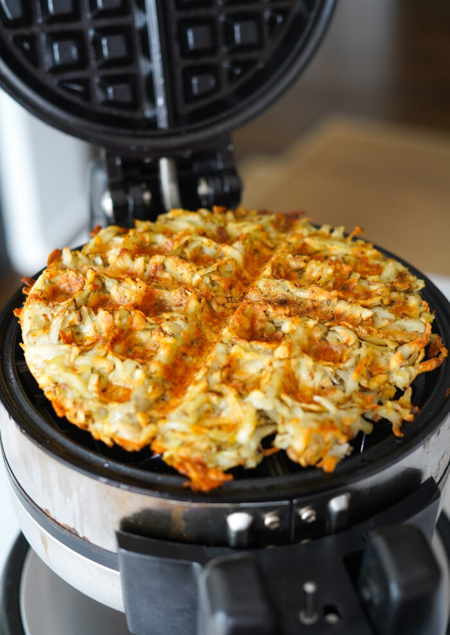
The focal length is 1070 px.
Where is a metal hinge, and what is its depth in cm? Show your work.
Pixel: (162, 184)
Opposite edges: (90, 195), (236, 172)
Size in the image = √((236 - 90)² + (195 - 172)²) = 148 px
Real size ≈ 8.2 cm
Distance = focal length · real size / size in the image = 1070 · 8.2 / 148 = 59.3 cm
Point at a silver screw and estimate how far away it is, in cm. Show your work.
Pixel: (308, 604)
Opposite edges: (308, 625), (310, 580)
Size in the image = √((310 - 308)² + (625 - 580)²) = 45 px
Real size ≈ 1.6 cm
Distance = focal length · real size / size in the image = 1070 · 1.6 / 45 = 38.0 cm
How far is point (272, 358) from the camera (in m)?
0.42
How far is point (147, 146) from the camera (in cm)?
57.1
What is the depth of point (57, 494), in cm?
42.1
